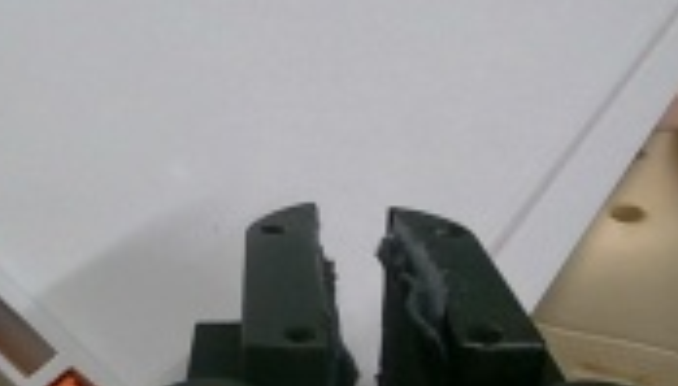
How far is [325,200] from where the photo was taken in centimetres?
12.3

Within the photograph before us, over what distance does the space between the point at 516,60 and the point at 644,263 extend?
56 mm

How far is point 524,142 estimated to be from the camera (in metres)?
0.15

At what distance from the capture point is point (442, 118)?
14.8cm

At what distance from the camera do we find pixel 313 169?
0.13 metres

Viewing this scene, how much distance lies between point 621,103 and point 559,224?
0.129ft

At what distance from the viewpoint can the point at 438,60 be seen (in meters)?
0.16

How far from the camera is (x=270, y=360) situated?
0.07 meters

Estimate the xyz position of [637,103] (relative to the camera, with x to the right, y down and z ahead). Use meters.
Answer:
(0.057, -0.017, 0.171)

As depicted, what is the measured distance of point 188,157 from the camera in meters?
0.12

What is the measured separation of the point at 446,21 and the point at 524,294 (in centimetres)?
6.6

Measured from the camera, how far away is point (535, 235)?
0.453 feet

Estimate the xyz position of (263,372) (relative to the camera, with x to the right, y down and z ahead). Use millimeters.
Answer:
(-7, 16, 75)

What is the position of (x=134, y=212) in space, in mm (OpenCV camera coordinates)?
(-28, 3, 112)

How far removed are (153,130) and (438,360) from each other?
0.200 ft

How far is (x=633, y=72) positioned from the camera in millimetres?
177
